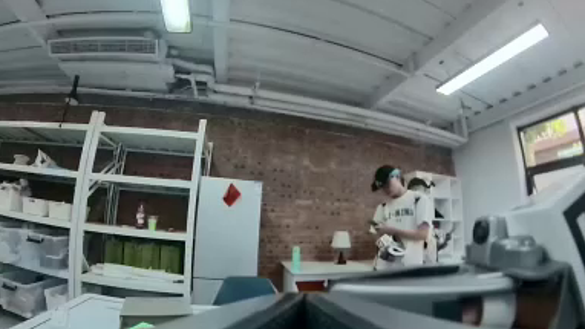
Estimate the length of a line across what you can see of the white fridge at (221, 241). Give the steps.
Physical size ≈ 51.9 cm
Edges: (194, 240), (257, 243)
Size in the image = √((257 − 194)² + (243 − 240)²) = 63 px
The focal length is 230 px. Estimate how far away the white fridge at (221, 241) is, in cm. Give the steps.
Depth = focal length × physical size ÷ size in the image = 230 × 51.9 ÷ 63 = 189.5 cm
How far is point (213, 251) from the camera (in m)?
1.789
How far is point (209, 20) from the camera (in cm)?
164.7
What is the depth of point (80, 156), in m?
2.088
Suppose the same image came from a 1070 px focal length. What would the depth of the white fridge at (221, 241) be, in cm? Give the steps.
Depth = focal length × physical size ÷ size in the image = 1070 × 51.9 ÷ 63 = 881.5 cm
